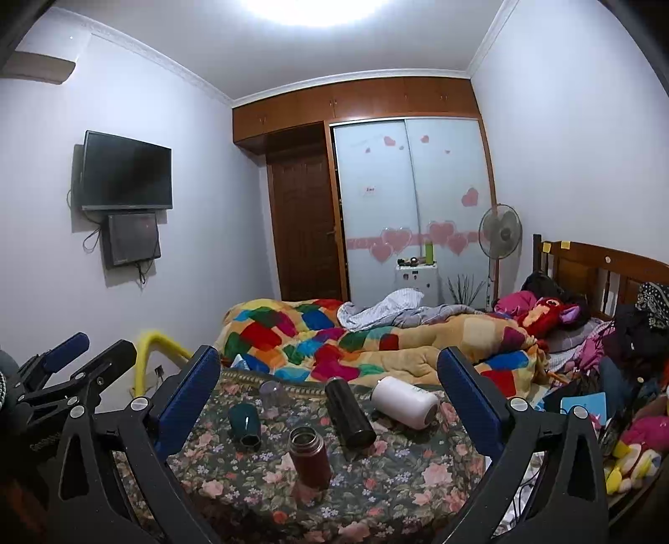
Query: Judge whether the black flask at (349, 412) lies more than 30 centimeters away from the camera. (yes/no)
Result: yes
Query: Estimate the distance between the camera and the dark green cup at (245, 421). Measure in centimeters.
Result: approx. 47.1 centimeters
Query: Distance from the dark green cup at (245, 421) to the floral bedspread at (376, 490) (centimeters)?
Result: approx. 30.3 centimeters
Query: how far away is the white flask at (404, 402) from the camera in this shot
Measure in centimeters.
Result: approx. 45.7 centimeters
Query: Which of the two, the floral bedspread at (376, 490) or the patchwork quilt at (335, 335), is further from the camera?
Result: the patchwork quilt
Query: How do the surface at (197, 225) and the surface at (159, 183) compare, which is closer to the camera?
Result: the surface at (159, 183)
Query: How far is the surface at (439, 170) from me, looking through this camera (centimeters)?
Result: approx. 208.6 centimeters
